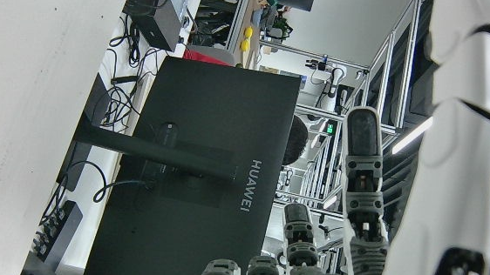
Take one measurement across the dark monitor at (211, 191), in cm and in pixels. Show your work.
True size ≈ 31.8 cm
Edge pixels: (120, 167), (270, 207)
Size in the image = √((270 - 120)² + (207 - 167)²) = 155 px
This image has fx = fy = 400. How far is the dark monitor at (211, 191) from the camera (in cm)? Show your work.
Depth = focal length · true size / size in the image = 400 · 31.8 / 155 = 82.1 cm
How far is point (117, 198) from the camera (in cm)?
80.2
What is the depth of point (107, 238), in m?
0.780
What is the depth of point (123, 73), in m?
0.969
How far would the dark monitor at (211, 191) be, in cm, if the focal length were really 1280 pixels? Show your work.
Depth = focal length · true size / size in the image = 1280 · 31.8 / 155 = 262.6 cm
